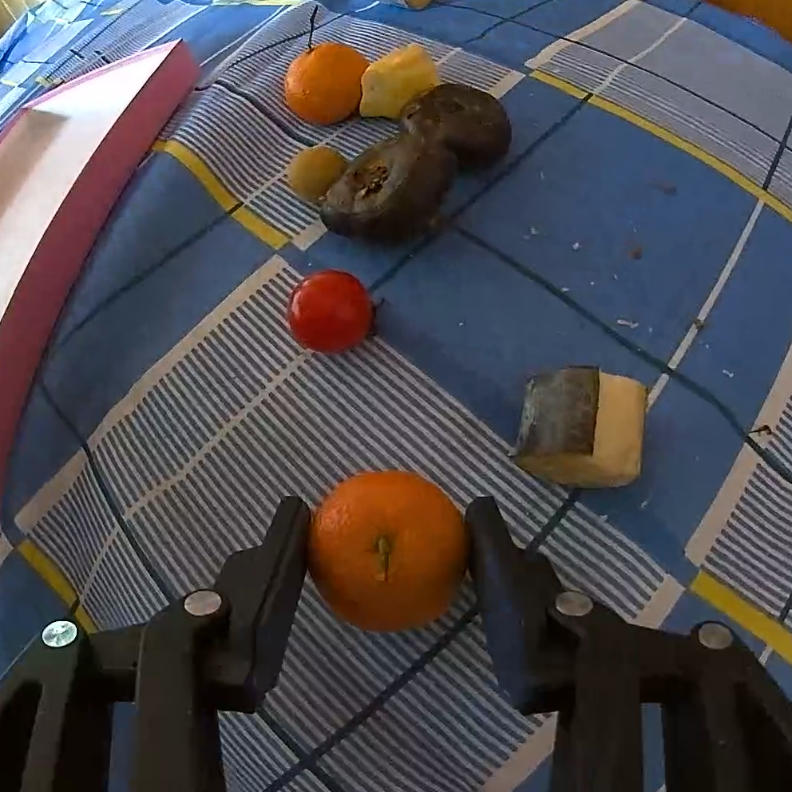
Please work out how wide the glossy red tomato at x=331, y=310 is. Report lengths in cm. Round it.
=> Approx. 3 cm.
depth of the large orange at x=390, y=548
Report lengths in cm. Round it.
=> Approx. 10 cm.
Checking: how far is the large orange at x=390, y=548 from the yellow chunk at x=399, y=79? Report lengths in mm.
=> Approx. 185 mm.
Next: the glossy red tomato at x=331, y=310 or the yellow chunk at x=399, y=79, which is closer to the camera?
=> The glossy red tomato.
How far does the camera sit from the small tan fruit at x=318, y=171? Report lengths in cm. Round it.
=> Approx. 17 cm.
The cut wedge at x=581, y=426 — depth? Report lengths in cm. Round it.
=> Approx. 11 cm.
